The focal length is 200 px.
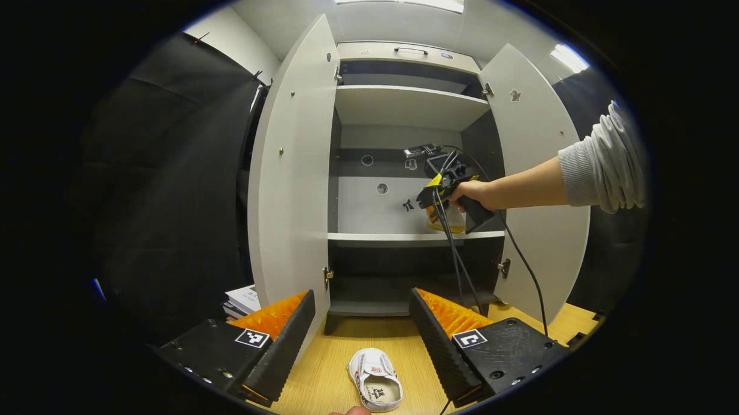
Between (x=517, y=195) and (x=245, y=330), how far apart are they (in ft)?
1.16

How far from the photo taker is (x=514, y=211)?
0.38 metres

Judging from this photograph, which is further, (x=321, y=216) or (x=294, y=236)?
(x=321, y=216)

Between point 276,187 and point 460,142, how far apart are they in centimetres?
73.6

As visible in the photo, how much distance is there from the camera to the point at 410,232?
0.72m

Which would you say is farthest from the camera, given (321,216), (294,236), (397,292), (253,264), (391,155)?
(391,155)

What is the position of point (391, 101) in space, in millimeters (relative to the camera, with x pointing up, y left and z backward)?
(381, -71, -515)

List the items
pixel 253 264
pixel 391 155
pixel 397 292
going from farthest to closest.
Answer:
pixel 391 155 → pixel 397 292 → pixel 253 264

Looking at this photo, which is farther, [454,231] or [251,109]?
[251,109]

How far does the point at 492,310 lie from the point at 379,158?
2.533 ft

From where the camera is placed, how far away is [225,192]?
762 mm

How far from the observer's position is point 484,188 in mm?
298

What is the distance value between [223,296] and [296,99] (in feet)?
3.33

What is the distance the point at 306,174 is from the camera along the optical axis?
0.30m

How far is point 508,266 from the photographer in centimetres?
36.7

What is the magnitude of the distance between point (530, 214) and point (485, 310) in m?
0.33

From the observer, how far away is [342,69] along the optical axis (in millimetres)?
497

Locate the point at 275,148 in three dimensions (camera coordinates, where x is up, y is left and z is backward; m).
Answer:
(0.073, 0.103, -0.182)

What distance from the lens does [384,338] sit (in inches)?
16.41

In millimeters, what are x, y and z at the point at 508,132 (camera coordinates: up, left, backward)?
(229, -369, -372)

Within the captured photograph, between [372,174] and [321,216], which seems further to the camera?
[372,174]

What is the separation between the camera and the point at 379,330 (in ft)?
1.50

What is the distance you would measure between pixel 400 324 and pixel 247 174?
3.601 feet
